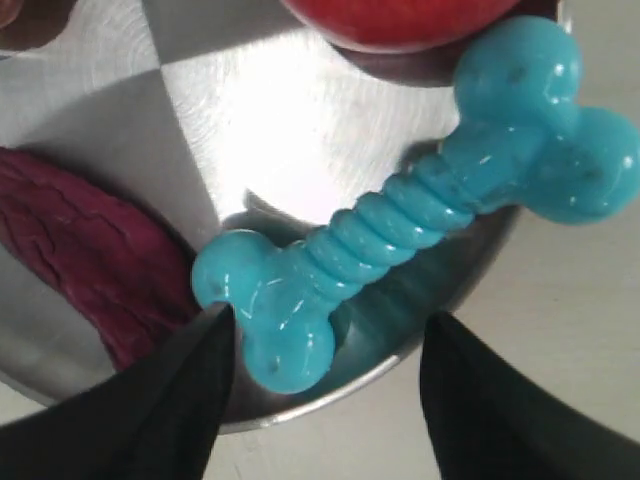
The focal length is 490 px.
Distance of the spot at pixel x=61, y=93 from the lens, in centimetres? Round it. 18
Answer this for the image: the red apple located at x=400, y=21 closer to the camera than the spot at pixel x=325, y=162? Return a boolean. True
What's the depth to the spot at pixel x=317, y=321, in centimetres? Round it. 15
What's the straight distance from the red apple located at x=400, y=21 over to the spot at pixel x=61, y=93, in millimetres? 129
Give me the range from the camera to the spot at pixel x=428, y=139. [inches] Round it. 6
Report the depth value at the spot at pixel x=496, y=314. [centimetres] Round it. 17
